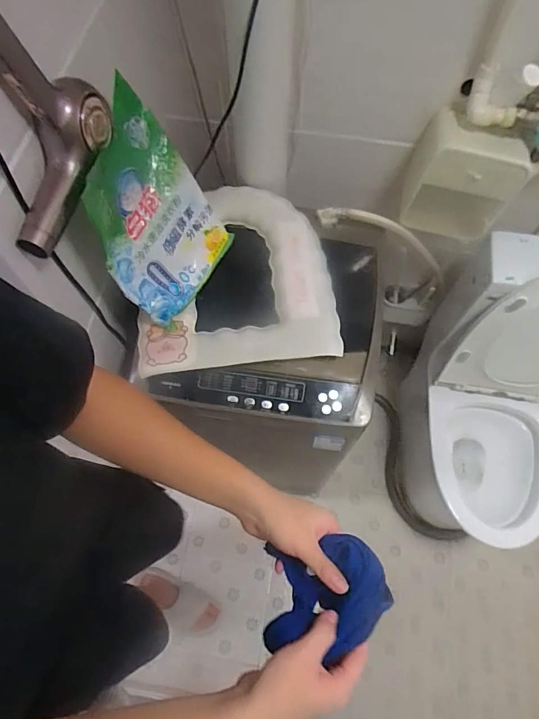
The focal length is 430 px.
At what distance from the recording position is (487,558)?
4.580 ft

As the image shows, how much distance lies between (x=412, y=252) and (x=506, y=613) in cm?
118.1

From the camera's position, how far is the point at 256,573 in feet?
4.384

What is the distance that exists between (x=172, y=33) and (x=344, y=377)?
728 mm

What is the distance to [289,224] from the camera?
2.988 feet

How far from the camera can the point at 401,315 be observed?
1381 mm

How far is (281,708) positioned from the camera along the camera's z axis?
34.9 centimetres

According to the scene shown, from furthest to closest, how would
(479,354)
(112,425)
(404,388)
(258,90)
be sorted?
1. (404,388)
2. (479,354)
3. (258,90)
4. (112,425)

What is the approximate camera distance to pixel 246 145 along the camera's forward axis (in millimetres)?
1055

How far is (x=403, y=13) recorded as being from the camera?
0.815 meters

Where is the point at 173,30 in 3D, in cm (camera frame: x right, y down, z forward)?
(-18.1, -61.0, 87.0)

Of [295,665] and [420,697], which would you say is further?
[420,697]

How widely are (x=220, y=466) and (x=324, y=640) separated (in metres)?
0.197

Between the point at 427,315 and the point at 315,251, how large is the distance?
64.0 centimetres

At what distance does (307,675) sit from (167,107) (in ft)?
3.512

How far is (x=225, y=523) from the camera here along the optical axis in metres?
1.385

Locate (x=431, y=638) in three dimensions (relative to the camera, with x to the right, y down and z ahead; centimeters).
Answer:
(51.2, 88.5, 129.2)

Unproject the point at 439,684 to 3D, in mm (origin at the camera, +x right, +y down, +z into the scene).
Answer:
(512, 984, 1219)

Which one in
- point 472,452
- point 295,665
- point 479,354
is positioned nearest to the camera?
point 295,665

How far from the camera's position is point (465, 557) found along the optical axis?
4.569 ft

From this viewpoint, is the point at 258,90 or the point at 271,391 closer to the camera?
the point at 271,391

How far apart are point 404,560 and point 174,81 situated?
1460mm

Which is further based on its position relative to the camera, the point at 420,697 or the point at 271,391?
the point at 420,697
